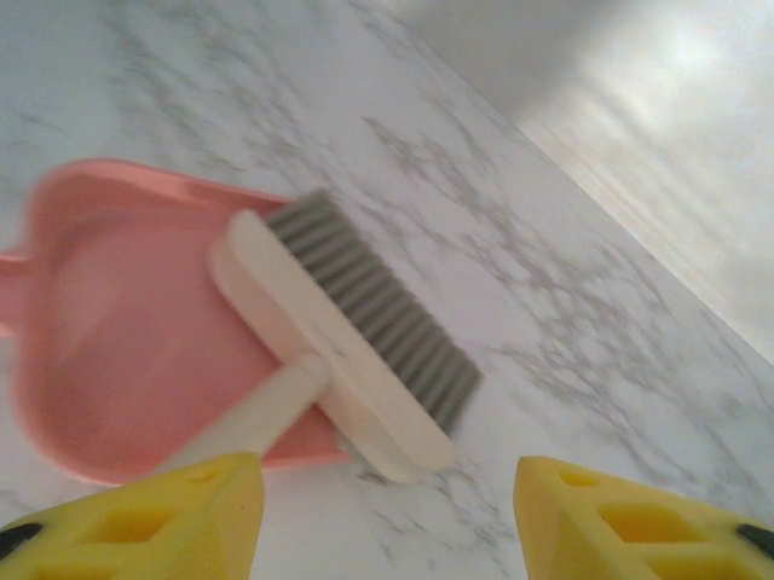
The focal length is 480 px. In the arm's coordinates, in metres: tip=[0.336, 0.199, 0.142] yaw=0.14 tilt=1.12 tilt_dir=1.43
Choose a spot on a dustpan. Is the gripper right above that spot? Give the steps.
Dustpan: pixel (136, 353)
Spot straight below the gripper: (227, 550)
Error right in the picture ≈ -0.054 m
Error up in the picture ≈ 0.070 m
Picture right, in the arm's axes = (cos(yaw), sin(yaw)) = (cos(0.14), sin(0.14)) = (0.990, 0.140)
Picture up, in the arm's axes = (-sin(yaw), cos(yaw)) = (-0.140, 0.990)
Move = error right · picture right + error up · picture up = -0.054 · (0.990, 0.140) + 0.070 · (-0.140, 0.990) = (-0.063, 0.062) m
New position = tip + move = (0.336, 0.199) + (-0.063, 0.062) = (0.273, 0.261) m
Distance to move = √((-0.063)² + 0.062²) = 0.088 m
Lined up (within 0.02 m)? 0.088 ≥ 0.02, so no
